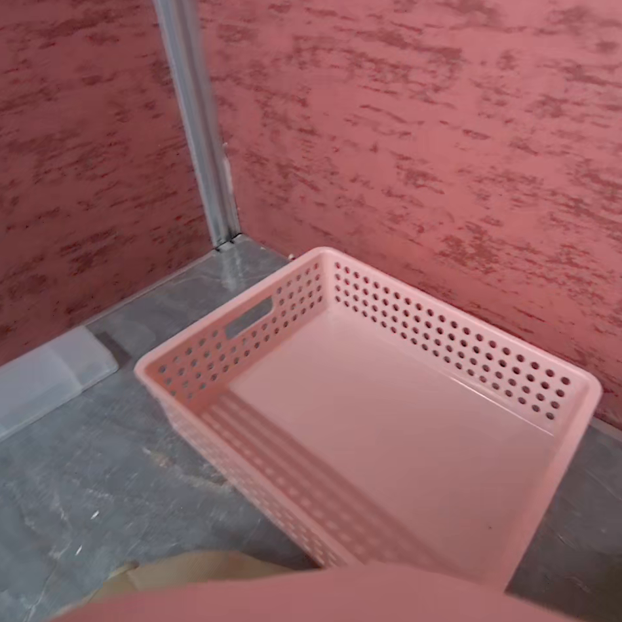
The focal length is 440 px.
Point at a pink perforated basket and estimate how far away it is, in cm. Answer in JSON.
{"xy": [427, 331], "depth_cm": 48.4}
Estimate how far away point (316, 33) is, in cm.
46.2
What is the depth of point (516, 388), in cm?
44.2
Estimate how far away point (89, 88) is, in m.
0.524
